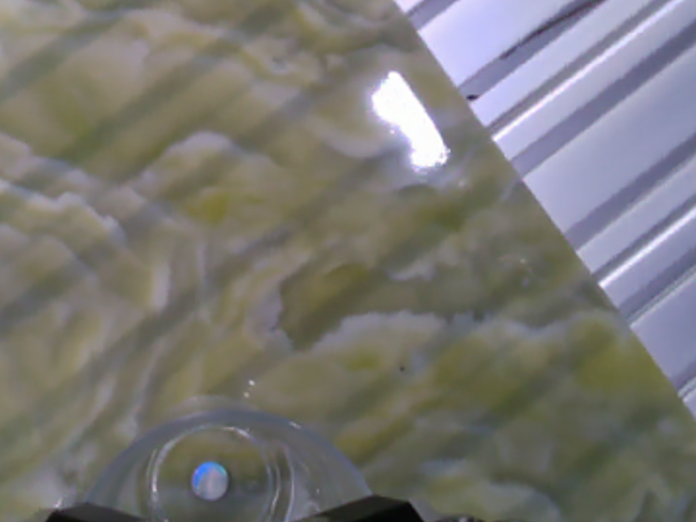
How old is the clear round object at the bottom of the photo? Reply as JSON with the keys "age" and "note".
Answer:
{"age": null, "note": "The photo can't show how old the object is."}
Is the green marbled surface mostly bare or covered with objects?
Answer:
Mostly bare
How much is the distance from the point at [221, 68] to the spot near [211, 476]?
Answer:
17.5cm.
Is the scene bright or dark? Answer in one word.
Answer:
Bright
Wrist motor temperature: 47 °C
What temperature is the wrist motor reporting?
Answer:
The wrist motor is reporting 47 °C.
How far is the point at [213, 443] located from the point at [530, 261]?
Answer:
16.0cm.
depth of the point at [530, 180]
Answer:
40.0cm.
